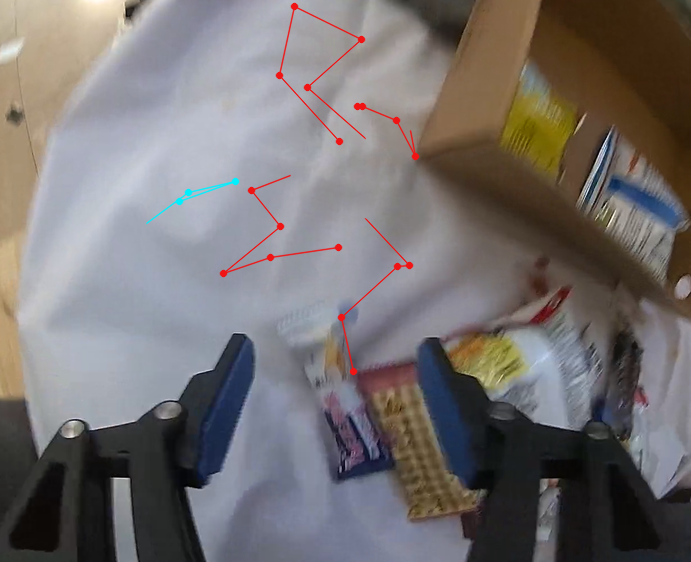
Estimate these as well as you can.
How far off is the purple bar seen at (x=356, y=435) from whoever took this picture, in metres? 0.154 metres.
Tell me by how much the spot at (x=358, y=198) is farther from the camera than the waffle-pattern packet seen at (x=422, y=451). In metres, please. 0.028 metres.
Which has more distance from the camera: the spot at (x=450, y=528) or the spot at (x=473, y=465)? The spot at (x=450, y=528).
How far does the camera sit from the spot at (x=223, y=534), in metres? 0.125 metres.
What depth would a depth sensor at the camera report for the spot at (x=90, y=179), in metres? 0.150 metres.
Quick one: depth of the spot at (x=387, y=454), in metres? 0.154 metres.
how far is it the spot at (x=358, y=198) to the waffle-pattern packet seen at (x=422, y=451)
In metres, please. 0.130 metres.
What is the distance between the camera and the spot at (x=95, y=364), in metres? 0.129 metres.
